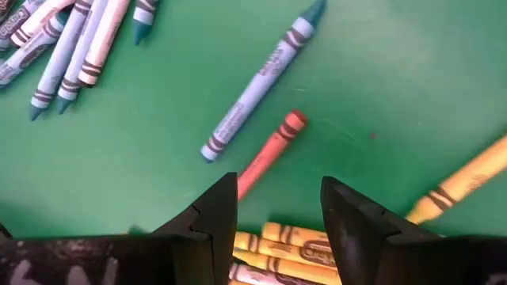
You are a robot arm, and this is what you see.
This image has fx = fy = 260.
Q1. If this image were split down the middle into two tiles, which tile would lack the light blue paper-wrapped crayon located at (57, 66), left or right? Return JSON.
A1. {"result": "right"}

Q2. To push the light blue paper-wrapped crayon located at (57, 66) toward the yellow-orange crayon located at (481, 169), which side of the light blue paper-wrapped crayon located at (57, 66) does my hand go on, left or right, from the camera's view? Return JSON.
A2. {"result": "left"}

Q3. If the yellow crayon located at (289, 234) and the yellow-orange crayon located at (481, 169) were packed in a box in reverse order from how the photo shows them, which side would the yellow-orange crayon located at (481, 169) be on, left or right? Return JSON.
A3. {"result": "left"}

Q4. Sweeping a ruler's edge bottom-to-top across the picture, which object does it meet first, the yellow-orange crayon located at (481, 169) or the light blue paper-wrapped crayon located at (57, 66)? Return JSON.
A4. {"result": "the yellow-orange crayon"}

